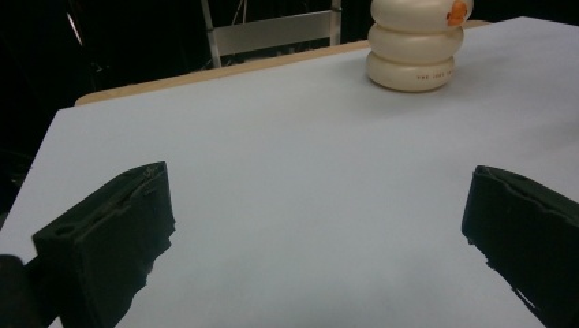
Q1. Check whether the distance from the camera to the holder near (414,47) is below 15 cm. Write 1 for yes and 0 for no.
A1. 0

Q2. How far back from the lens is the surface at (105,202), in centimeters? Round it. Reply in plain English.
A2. The surface at (105,202) is at a depth of 7 cm.

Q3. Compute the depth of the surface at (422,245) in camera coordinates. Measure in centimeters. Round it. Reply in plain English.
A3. The estimated depth of the surface at (422,245) from the camera is 18 cm.

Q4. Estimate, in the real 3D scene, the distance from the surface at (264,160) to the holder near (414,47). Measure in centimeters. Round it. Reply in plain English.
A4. The actual distance between the surface at (264,160) and the holder near (414,47) is close to 20 cm.

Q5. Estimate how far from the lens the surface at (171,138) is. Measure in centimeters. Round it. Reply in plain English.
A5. The surface at (171,138) lies at roughly 29 cm from the camera.

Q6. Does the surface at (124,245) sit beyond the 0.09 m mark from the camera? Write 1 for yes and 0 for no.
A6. 0

